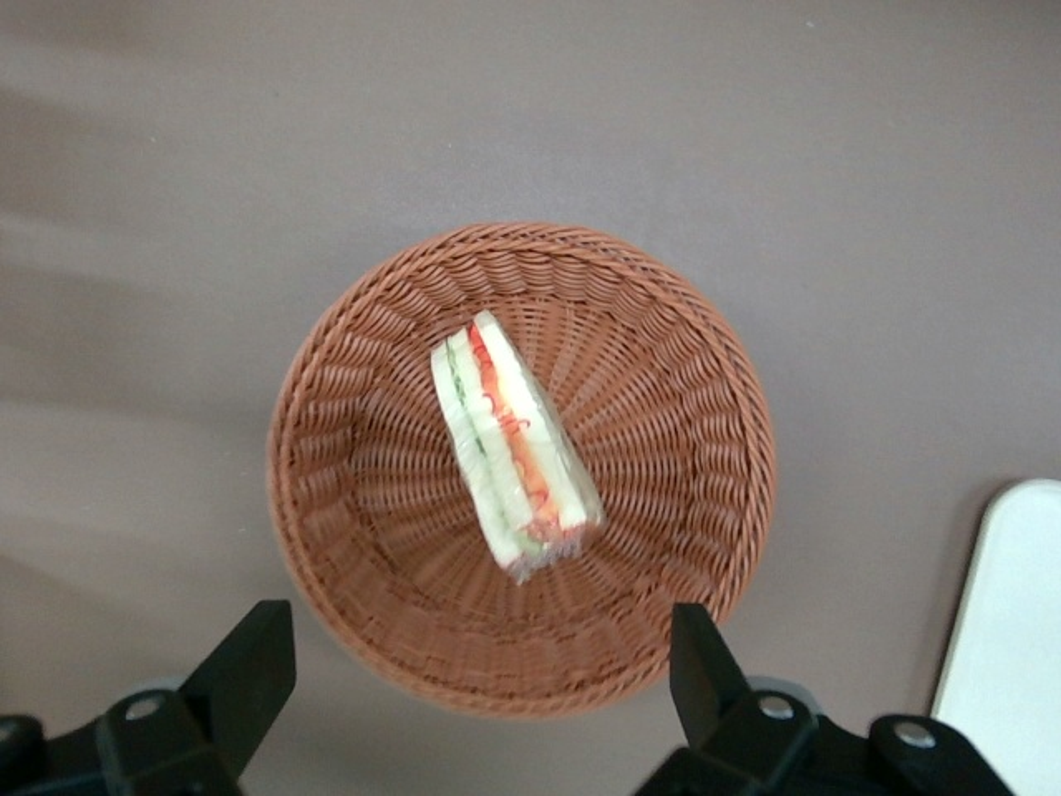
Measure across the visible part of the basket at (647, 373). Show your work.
Real size ~ 28.8 cm
Opposite edges: (334, 636), (705, 302)
Size in pixels = sqrt((705 - 334)**2 + (636 - 302)**2) = 499 px
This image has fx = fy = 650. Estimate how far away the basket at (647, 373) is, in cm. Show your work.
Distance from the camera = focal length * real size / size in pixels = 650 * 28.8 / 499 = 37.5 cm
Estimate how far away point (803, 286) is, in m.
0.412
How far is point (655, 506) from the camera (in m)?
0.411
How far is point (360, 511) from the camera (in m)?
0.416
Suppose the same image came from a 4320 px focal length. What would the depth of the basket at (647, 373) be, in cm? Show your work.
Distance from the camera = focal length * real size / size in pixels = 4320 * 28.8 / 499 = 249.3 cm
